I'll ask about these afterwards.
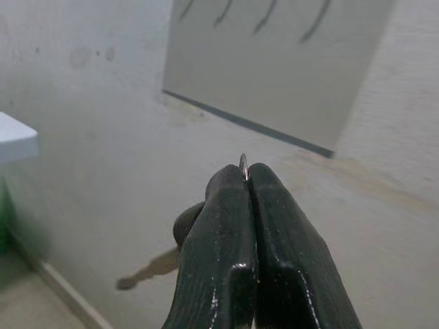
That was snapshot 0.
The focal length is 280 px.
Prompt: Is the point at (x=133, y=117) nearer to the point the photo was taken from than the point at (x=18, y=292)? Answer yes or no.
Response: yes

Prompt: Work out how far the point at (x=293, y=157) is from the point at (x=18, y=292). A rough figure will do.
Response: 103 cm

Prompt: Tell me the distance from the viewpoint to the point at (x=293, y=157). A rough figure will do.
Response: 36 cm

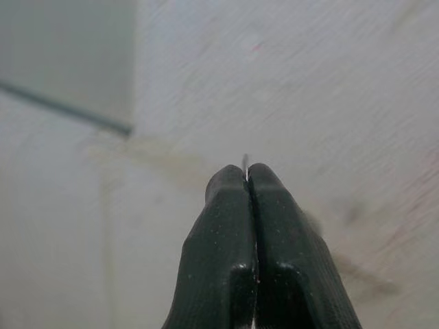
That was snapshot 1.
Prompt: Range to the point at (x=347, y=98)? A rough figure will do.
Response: 16 cm

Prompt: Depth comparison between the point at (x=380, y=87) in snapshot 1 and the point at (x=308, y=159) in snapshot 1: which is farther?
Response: the point at (x=308, y=159) in snapshot 1

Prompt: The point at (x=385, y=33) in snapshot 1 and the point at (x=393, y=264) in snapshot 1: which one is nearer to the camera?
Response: the point at (x=385, y=33) in snapshot 1

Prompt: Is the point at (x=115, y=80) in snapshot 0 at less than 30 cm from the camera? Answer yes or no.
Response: no

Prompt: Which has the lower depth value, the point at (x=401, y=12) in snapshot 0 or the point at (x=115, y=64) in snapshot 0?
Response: the point at (x=401, y=12) in snapshot 0

